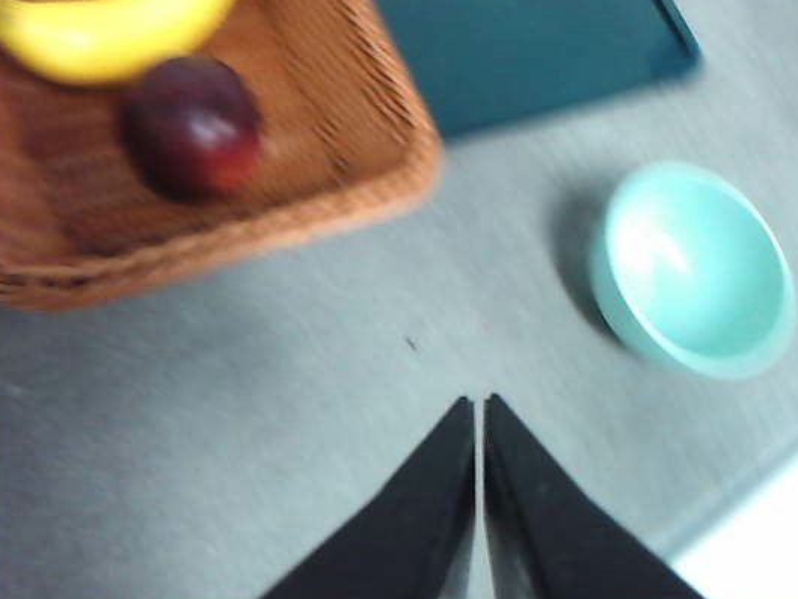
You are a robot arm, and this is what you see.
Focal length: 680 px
Query: From the hand camera, give the dark maroon plum at (x=192, y=121)'s vertical offset from the gripper centerline. Report lengths in cm.
Result: 2.2 cm up.
Query: How far must I push the gripper forward so the fingertips line up with the teal bowl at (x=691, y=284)? Report lengths in cm.
Result: Around 30.0 cm.
Query: How far would my fingertips travel in a straight line to get to the basket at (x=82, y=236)? Report lengths in cm.
Result: Around 25.6 cm.
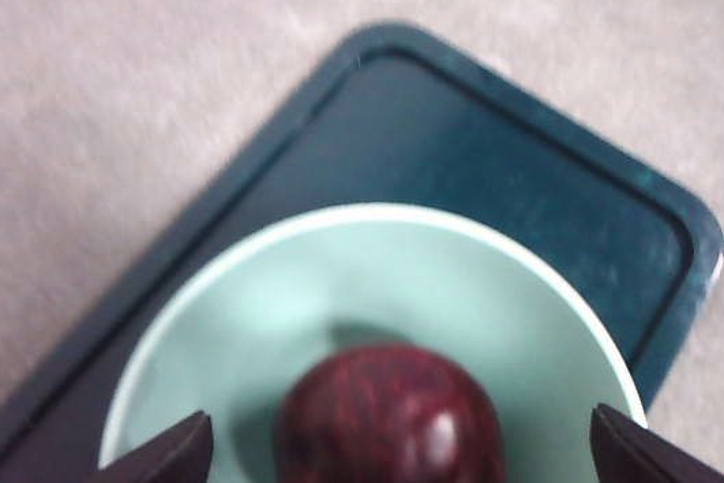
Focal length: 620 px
Query: From the hand camera, give the dark tray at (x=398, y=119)'s vertical offset from the gripper centerline. Report lengths in cm.
Result: 4.5 cm up.
Query: How far must I push the gripper forward so the fingertips line up with the bowl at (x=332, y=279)? Report lengths in cm.
Result: Around 6.1 cm.
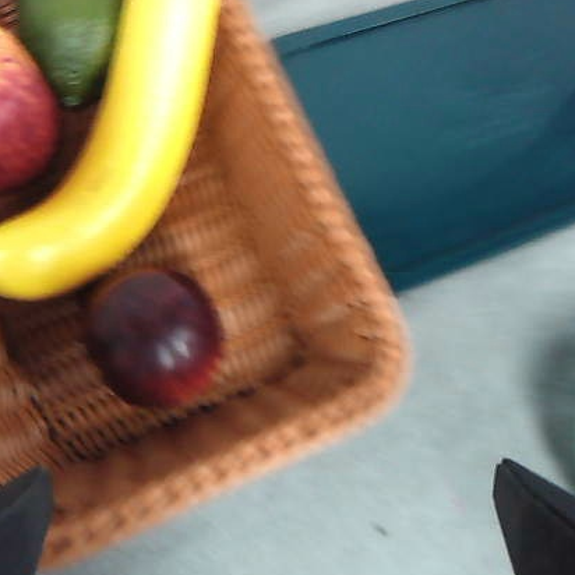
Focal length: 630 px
Query: From the hand camera, give the banana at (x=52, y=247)'s vertical offset from the gripper centerline. Report lengths in cm.
Result: 1.0 cm up.
Query: How far must I push the gripper forward so the fingertips line up with the dark maroon plum? Report lengths in cm.
Result: Around 12.9 cm.
